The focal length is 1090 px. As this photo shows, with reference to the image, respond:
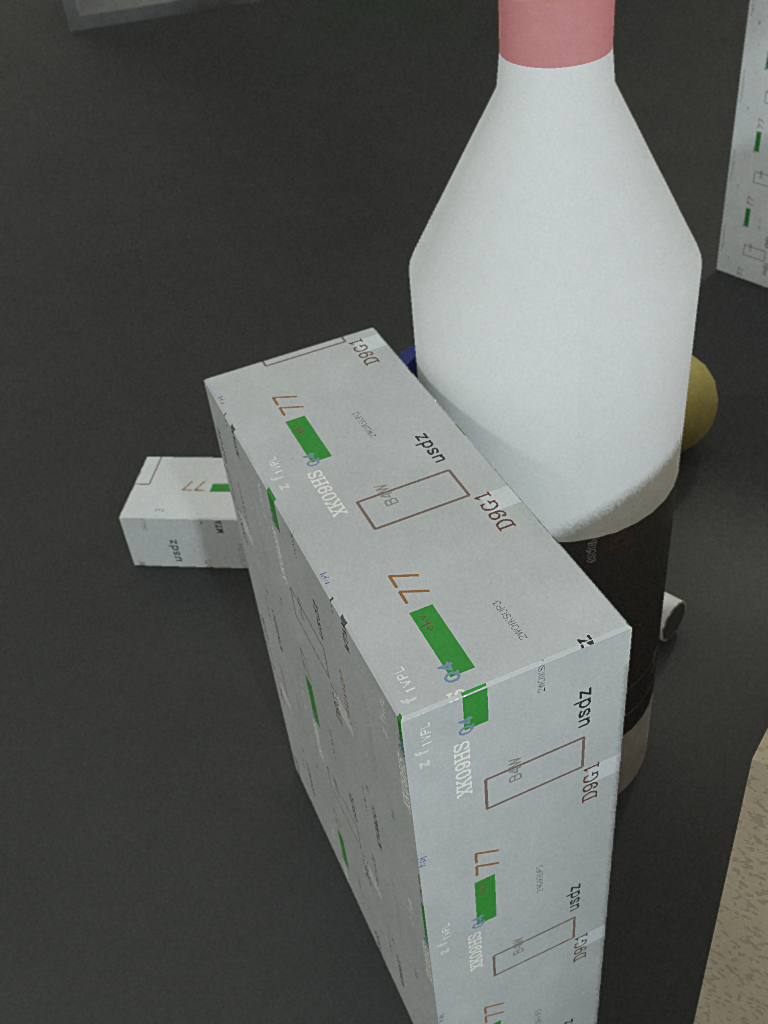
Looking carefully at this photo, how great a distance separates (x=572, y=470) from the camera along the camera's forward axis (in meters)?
0.331

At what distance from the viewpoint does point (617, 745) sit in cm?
28.0

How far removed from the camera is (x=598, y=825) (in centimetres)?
30.1

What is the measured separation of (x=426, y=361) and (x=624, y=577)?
0.334 ft

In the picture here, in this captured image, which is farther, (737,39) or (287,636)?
(737,39)

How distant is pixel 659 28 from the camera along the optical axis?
3.782 feet

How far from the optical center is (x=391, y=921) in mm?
357

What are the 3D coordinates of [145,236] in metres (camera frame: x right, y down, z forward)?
(-0.195, -0.225, 0.890)

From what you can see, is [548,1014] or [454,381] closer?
[454,381]

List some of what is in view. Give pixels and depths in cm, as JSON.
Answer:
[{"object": "box", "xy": [432, 681], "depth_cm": 24.4}]

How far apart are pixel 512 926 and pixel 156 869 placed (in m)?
0.190

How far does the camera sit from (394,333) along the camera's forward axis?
0.745 metres

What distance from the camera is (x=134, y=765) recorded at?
19.31 inches

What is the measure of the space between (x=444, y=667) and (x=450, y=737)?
0.053ft

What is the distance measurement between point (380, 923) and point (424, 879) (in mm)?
117

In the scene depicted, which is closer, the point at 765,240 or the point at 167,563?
the point at 167,563

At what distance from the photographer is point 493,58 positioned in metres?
1.129

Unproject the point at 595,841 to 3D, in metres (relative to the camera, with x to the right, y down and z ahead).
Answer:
(0.059, 0.093, 0.306)
